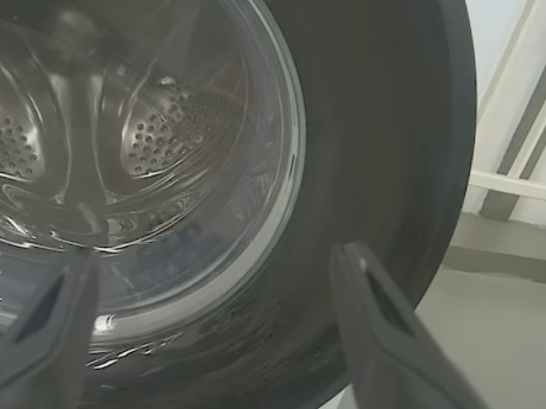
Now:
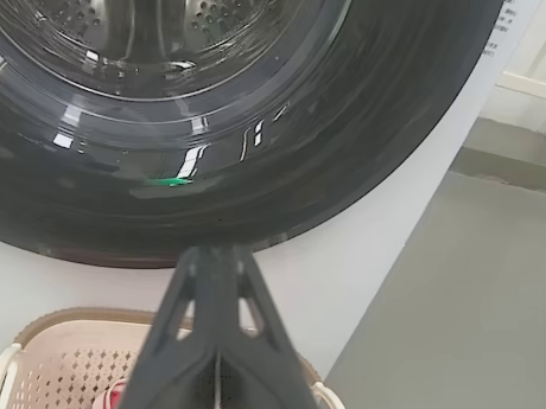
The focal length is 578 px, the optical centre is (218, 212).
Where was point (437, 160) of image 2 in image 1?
hidden
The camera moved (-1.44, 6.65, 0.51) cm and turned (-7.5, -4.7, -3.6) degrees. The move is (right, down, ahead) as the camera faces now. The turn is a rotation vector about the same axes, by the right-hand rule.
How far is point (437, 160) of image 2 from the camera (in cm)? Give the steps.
Match in image 1: hidden, so can't triangulate
Estimated depth ~ 51.4 cm
